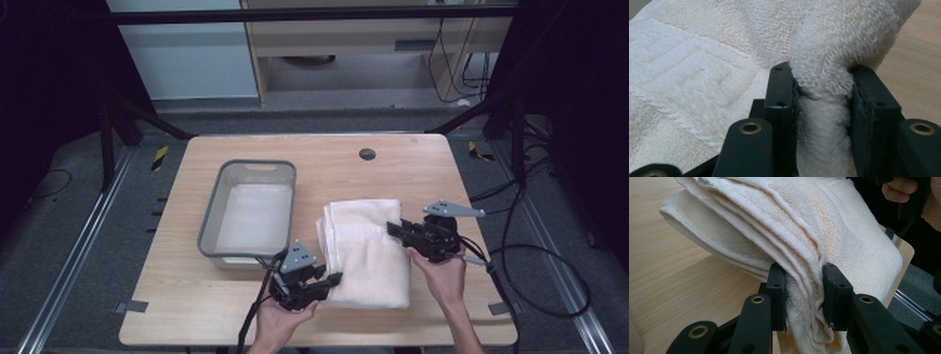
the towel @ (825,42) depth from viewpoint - 0.09 m.
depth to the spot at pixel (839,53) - 0.09 m.
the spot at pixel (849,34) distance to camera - 0.09 m.
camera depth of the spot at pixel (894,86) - 0.24 m.
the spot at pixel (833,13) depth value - 0.10 m.
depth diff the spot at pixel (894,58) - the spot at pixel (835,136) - 0.17 m.
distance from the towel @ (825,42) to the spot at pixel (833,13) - 0.01 m.
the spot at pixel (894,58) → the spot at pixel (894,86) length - 0.03 m.
